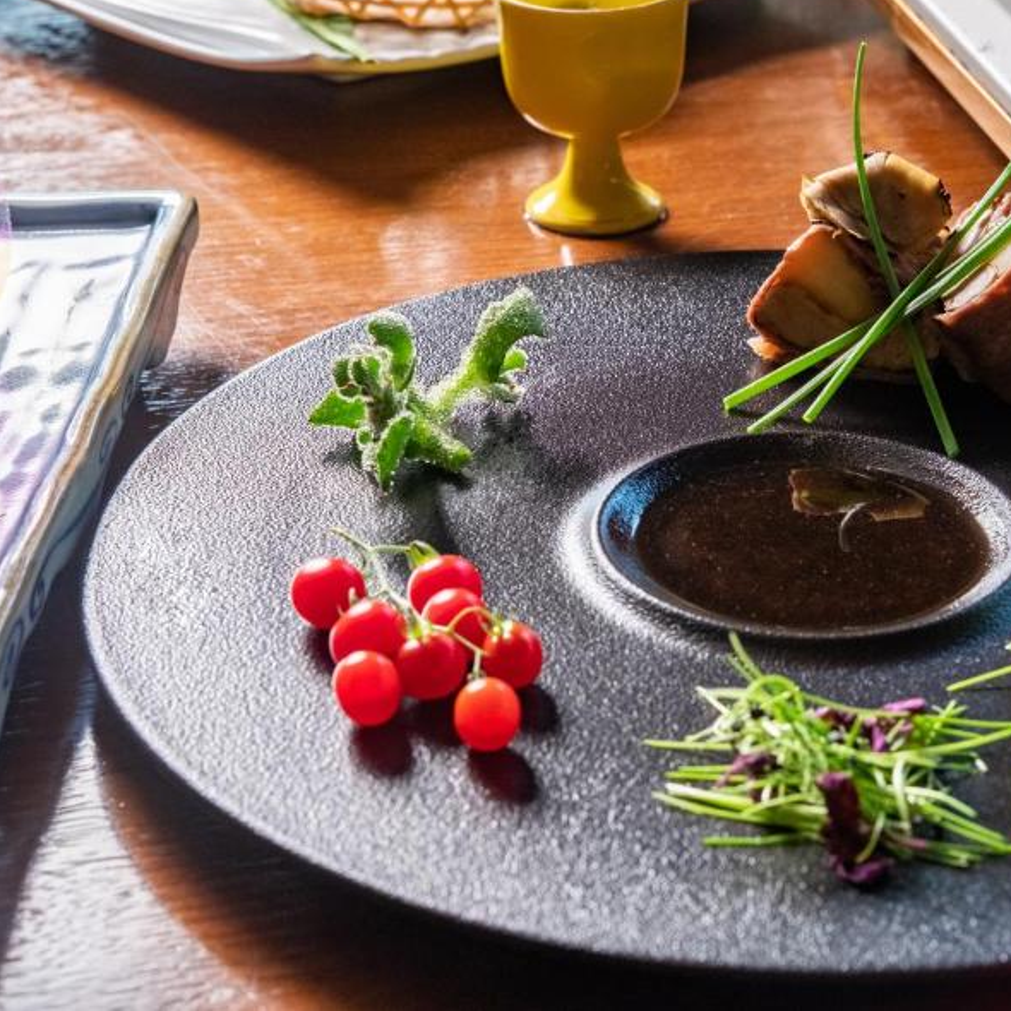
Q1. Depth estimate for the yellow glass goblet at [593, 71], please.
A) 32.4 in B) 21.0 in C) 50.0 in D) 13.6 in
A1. A) 32.4 in

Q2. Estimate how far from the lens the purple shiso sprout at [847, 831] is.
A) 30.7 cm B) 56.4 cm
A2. B) 56.4 cm

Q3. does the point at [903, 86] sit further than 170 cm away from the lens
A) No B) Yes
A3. A) No

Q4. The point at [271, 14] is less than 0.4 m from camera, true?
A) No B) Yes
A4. A) No

